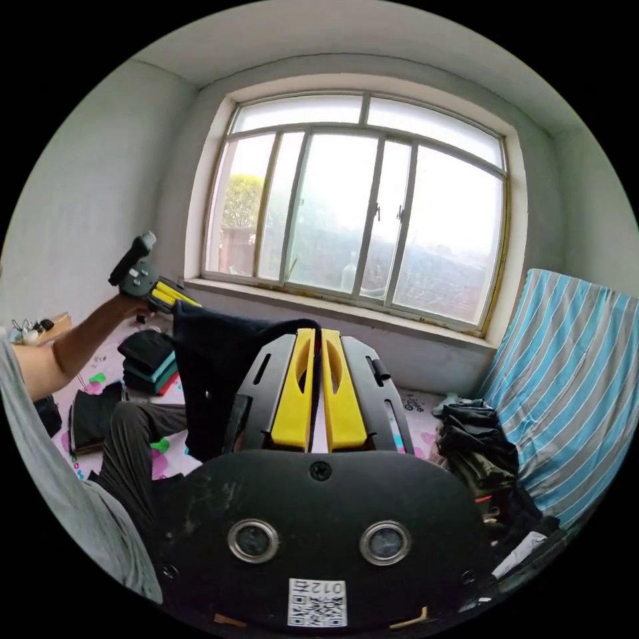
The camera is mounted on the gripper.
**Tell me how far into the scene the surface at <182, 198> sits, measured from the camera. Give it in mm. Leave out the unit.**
1265

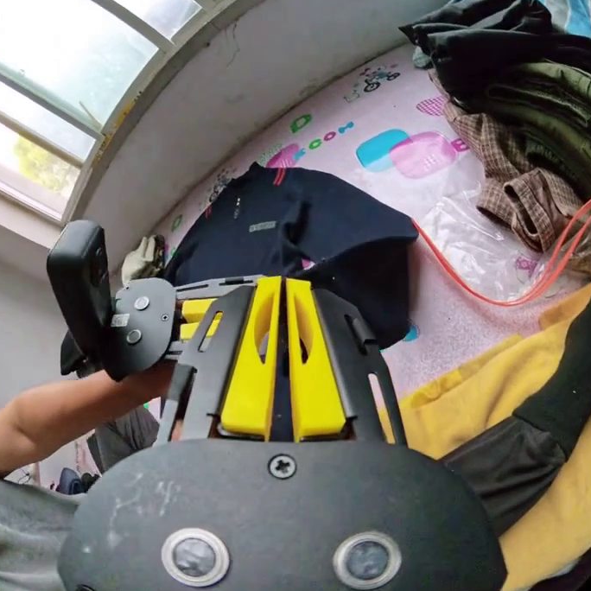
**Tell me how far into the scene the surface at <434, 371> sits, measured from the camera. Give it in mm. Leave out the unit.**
350

